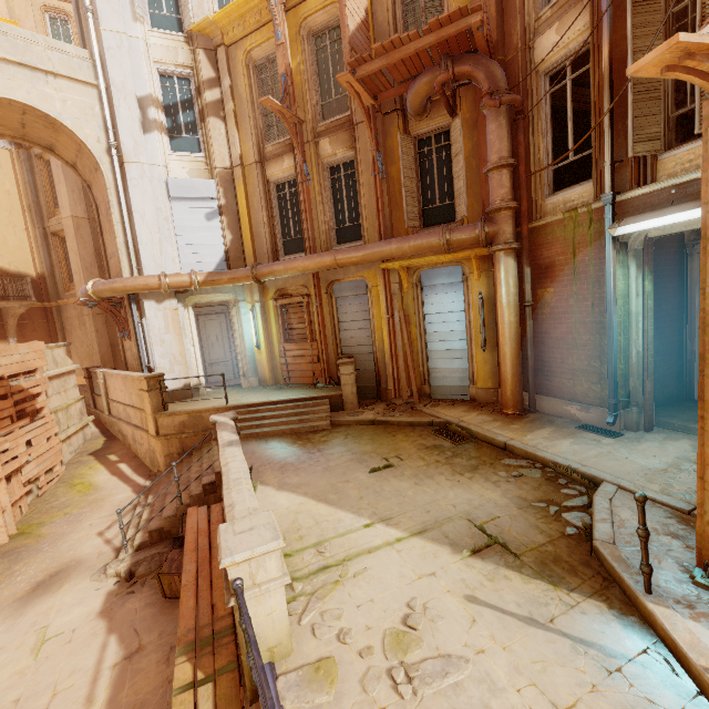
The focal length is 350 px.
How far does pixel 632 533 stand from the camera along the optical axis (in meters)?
4.27

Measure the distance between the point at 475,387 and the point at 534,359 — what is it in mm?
1968

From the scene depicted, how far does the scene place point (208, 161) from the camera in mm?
12500

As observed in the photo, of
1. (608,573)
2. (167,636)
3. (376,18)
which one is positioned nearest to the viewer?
(608,573)

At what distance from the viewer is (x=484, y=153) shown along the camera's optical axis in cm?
904

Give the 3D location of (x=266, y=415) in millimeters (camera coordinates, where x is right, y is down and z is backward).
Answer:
(-2554, 1783, -10281)

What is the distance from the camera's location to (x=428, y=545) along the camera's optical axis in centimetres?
467

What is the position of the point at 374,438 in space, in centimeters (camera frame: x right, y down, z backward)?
(50, 206, -872)

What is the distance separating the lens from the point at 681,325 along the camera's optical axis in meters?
7.82

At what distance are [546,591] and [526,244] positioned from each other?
7.03 meters

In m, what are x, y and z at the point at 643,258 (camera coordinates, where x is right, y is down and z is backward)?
(5.64, -1.87, -6.93)

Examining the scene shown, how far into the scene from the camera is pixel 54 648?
6.02 metres

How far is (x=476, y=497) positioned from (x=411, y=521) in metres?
1.20

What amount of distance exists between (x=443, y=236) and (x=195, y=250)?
865 cm

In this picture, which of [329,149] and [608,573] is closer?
[608,573]

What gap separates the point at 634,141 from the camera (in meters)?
6.12

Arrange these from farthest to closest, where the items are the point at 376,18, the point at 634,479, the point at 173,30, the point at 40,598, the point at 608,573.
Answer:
1. the point at 173,30
2. the point at 376,18
3. the point at 40,598
4. the point at 634,479
5. the point at 608,573

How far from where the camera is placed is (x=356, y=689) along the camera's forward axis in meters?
2.99

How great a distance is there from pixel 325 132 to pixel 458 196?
16.1 feet

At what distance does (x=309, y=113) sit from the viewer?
1125cm

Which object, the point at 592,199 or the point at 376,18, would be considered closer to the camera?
the point at 592,199

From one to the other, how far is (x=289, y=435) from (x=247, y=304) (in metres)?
5.89

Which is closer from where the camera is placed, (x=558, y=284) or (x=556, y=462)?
(x=556, y=462)
